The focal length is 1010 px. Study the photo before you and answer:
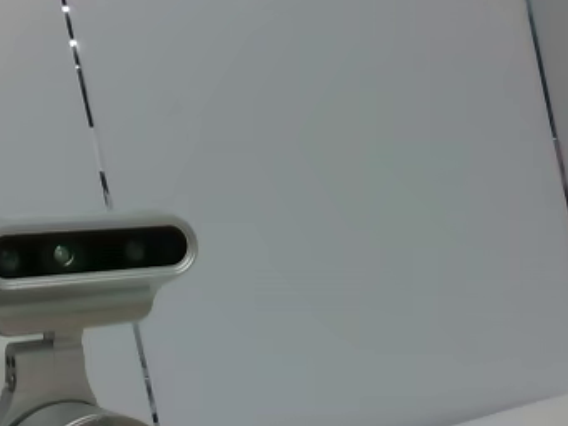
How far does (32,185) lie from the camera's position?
2.643 feet

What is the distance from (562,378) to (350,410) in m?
0.20

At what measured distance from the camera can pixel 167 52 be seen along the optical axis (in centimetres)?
84.2

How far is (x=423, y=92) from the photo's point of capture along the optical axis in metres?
0.89

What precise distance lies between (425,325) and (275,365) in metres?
0.14

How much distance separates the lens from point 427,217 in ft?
2.91

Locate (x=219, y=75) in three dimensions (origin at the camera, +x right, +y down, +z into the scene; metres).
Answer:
(-0.055, -0.116, 0.851)

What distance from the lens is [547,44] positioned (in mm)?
903

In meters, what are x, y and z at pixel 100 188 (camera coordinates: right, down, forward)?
(-0.150, -0.020, 0.821)

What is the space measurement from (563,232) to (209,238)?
1.056 feet

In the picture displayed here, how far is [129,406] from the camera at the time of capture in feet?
2.71

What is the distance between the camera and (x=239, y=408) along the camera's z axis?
0.85 meters

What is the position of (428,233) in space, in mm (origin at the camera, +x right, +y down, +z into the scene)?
(127, 18, 887)

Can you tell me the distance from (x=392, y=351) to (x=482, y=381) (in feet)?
0.29

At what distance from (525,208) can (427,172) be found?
0.10 metres

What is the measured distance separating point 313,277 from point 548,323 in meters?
0.22

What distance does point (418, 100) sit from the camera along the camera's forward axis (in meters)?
0.89

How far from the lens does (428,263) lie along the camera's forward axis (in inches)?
34.89
